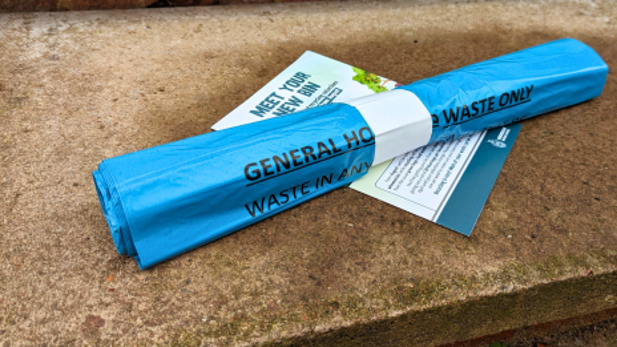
Measure the blue plastic bag roll at x=321, y=148 for me, longest side. In cm, please.
36.3 centimetres
What's the distance to the blue plastic bag roll at x=321, y=148 from the camera position? In cm, please.
42.0 centimetres
